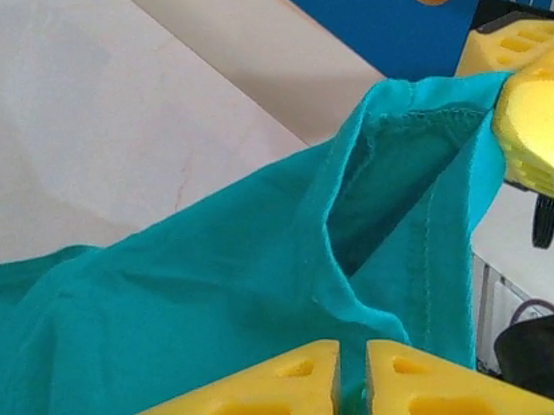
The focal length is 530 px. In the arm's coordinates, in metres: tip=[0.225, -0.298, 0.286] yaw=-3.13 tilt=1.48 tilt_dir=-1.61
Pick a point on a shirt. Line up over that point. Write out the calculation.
Shirt: at (184, 292)
Spot straight below the gripper: below the image
Offset right in the image ≈ -0.025 m
Offset up in the image ≈ 0.043 m
Image right, in the arm's axes = (cos(yaw), sin(yaw)) = (cos(-3.13), sin(-3.13)) = (-1.000, -0.012)
Image up, in the arm's axes = (-sin(yaw), cos(yaw)) = (0.012, -1.000)
Move = offset right × image right + offset up × image up = -0.025 × (-1.000, -0.012) + 0.043 × (0.012, -1.000) = (0.026, -0.043) m
Target = tip + move = (0.225, -0.298) + (0.026, -0.043) = (0.251, -0.341) m
Length of the move = √(0.026² + (-0.043)²) = 0.050 m
Already lined up (within 0.02 m)? 0.050 ≥ 0.02, so no
